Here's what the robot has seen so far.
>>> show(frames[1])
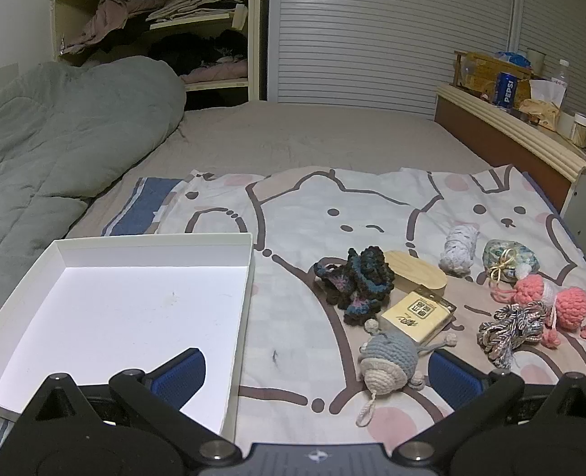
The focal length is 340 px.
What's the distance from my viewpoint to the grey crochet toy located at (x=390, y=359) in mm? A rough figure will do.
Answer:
264 mm
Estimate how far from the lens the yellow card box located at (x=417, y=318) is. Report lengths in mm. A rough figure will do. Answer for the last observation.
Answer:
320 mm
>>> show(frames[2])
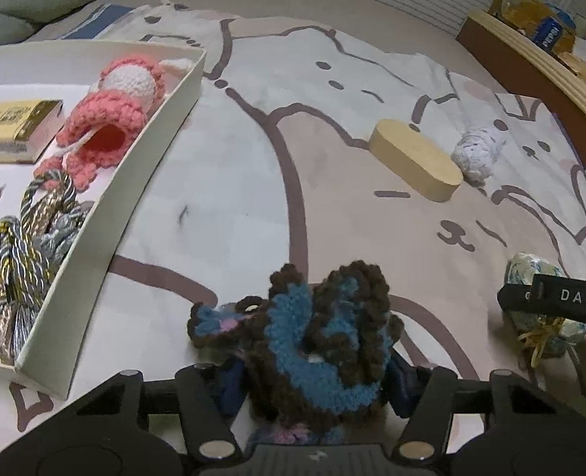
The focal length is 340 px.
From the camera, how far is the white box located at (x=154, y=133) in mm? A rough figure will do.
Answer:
185 mm
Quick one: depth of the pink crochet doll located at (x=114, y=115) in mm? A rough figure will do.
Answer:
167 mm
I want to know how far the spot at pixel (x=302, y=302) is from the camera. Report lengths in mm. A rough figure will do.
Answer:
120 mm
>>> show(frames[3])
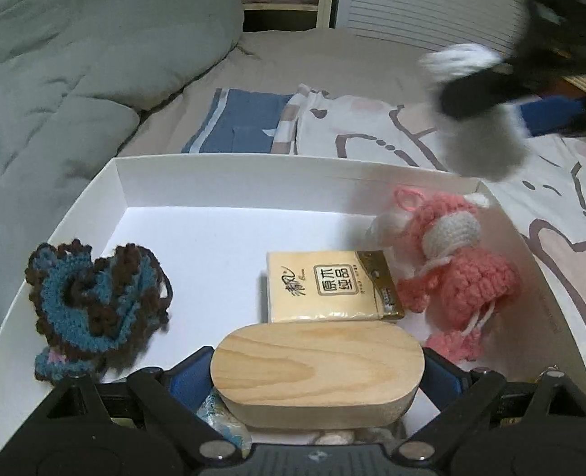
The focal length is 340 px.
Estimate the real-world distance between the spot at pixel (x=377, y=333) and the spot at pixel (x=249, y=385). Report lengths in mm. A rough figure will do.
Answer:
55 mm
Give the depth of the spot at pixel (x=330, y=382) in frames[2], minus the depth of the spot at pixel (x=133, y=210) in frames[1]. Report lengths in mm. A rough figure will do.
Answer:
-455 mm
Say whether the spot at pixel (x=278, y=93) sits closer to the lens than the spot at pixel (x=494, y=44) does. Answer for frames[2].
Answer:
yes
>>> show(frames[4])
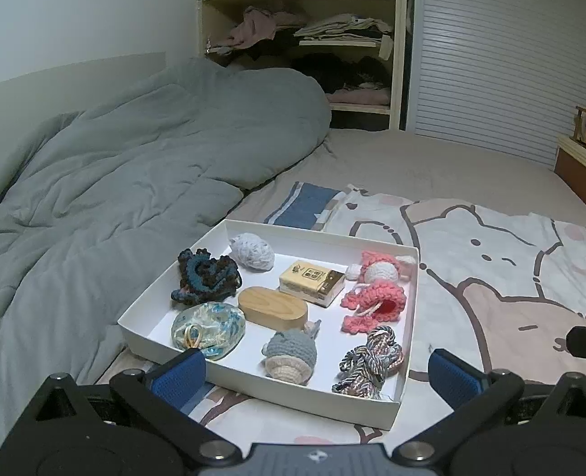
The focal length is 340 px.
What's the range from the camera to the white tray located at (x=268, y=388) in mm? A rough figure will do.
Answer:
282 mm
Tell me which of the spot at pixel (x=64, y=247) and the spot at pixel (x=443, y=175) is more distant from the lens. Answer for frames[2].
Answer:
the spot at pixel (x=443, y=175)
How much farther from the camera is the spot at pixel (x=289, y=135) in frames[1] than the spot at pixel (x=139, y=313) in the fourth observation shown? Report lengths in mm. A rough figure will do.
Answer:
488 mm
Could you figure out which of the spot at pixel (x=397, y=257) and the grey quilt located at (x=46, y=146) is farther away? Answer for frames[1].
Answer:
the grey quilt located at (x=46, y=146)
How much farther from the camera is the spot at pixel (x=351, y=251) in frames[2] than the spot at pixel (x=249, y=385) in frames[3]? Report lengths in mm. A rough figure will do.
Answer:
94 mm
